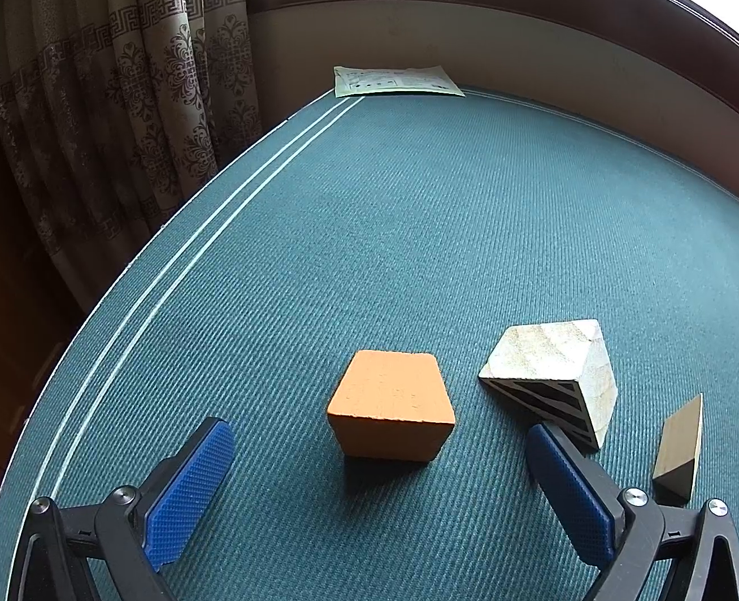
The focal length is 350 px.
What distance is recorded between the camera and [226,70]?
44.8 centimetres

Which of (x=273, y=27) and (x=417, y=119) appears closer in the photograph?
(x=417, y=119)

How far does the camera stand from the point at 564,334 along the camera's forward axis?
11.1cm

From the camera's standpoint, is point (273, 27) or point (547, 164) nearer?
point (547, 164)

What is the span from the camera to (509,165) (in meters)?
0.23

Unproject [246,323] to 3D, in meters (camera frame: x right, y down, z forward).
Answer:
(-0.053, 0.009, 0.143)

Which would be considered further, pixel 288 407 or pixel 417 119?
pixel 417 119

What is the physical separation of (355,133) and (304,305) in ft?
0.60

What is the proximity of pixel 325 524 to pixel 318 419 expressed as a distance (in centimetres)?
3.7

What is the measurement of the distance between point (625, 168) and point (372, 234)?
27.1 cm

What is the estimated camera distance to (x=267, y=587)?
7.7 cm

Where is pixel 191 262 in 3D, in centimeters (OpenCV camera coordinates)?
(-9.6, -2.2, 17.0)

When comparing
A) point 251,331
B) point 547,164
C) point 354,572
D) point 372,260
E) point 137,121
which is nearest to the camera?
point 354,572

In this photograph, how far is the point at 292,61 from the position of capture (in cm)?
45.9

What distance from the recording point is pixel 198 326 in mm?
142

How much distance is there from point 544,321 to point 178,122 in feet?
1.85

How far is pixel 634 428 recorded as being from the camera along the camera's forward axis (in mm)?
105

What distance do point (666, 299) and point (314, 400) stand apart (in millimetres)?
198

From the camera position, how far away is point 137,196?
57.1 cm

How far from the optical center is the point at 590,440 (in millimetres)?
101

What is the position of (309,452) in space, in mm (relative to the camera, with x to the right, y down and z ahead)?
(-21, 51, 108)

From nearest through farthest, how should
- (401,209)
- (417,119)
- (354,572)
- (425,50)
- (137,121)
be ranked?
(354,572), (401,209), (417,119), (425,50), (137,121)

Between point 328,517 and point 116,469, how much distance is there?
0.09 meters
